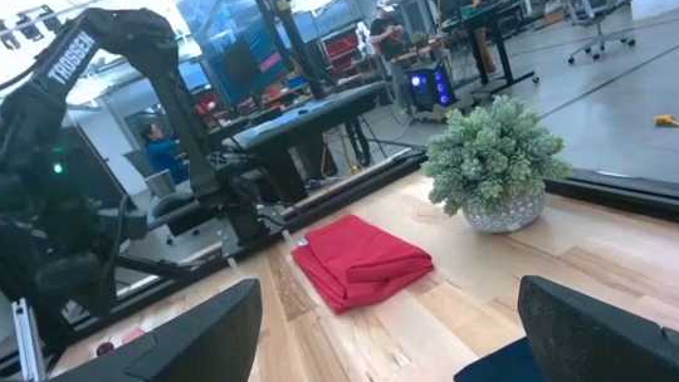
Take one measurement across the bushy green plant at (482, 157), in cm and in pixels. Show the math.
Real span ≈ 13.2 cm
Edge pixels: (427, 175), (553, 136)
Span in the image = √((553 - 427)² + (175 - 136)²) = 132 px
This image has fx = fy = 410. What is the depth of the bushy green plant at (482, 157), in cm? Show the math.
Depth = focal length · real span / span in the image = 410 · 13.2 / 132 = 41.0 cm
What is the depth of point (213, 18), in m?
1.22
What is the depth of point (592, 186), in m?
0.45
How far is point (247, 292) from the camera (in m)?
0.10
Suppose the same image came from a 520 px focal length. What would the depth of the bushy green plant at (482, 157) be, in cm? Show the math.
Depth = focal length · real span / span in the image = 520 · 13.2 / 132 = 52.0 cm
